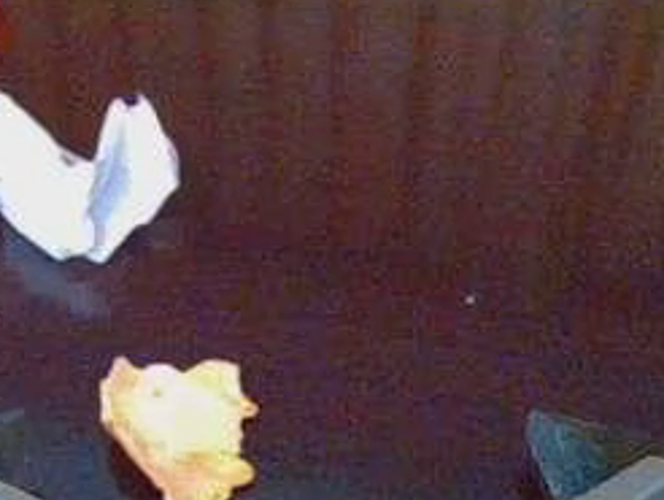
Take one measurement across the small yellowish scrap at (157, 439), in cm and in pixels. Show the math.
True size ≈ 2.8 cm
Edge pixels: (110, 438), (242, 441)
Apparent size = sqrt((242 - 110)^2 + (441 - 438)^2) = 132 px
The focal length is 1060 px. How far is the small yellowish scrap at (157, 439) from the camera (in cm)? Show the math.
Distance from the camera = focal length * true size / apparent size = 1060 * 2.8 / 132 = 22.5 cm
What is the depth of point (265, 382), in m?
0.242
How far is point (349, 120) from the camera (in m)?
0.335
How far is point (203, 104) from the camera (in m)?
0.347
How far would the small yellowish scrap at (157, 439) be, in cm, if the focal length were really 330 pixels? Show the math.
Distance from the camera = focal length * true size / apparent size = 330 * 2.8 / 132 = 7.0 cm
